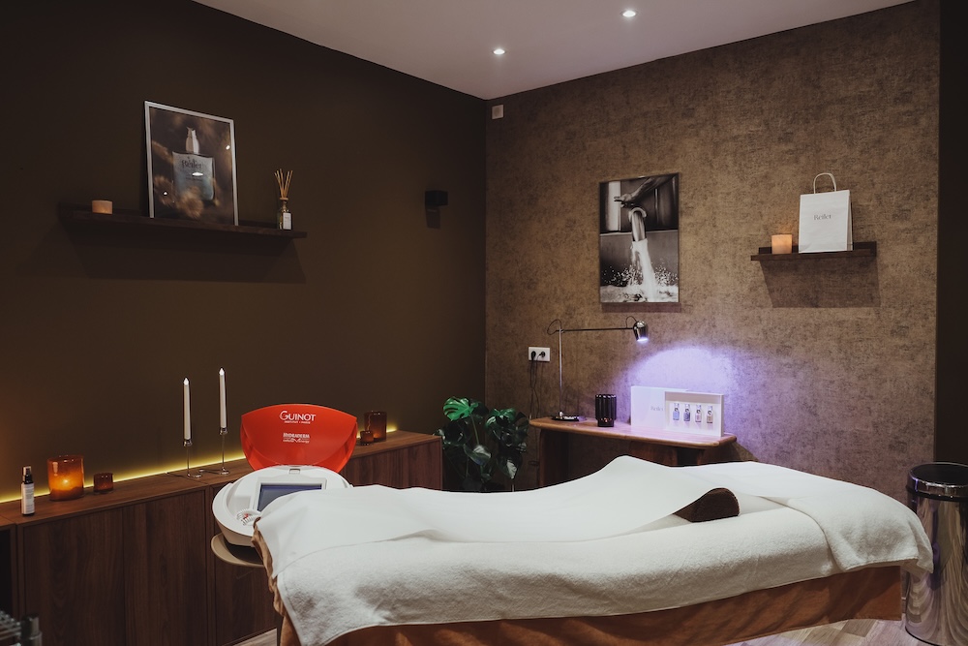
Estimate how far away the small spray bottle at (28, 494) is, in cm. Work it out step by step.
Opposite edges: (27, 466), (28, 516)
Real span ≈ 16.7 cm
Span in pixels = √((28 − 27)² + (516 − 466)²) = 50 px
Focal length ≈ 730 px
Depth = focal length × real span ÷ span in pixels = 730 × 16.7 ÷ 50 = 243.8 cm
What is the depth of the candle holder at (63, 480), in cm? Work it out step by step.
Opposite edges: (65, 455), (65, 500)
Real span ≈ 16.3 cm
Span in pixels = 500 − 455 = 45 px
Depth = focal length × real span ÷ span in pixels = 730 × 16.3 ÷ 45 = 264.4 cm
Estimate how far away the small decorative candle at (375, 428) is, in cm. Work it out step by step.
Opposite edges: (375, 410), (375, 442)
Real span ≈ 16.2 cm
Span in pixels = 442 − 410 = 32 px
Depth = focal length × real span ÷ span in pixels = 730 × 16.2 ÷ 32 = 369.6 cm
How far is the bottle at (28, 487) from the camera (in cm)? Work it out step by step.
Opposite edges: (27, 466), (27, 516)
Real span ≈ 16.7 cm
Span in pixels = 516 − 466 = 50 px
Depth = focal length × real span ÷ span in pixels = 730 × 16.7 ÷ 50 = 243.8 cm
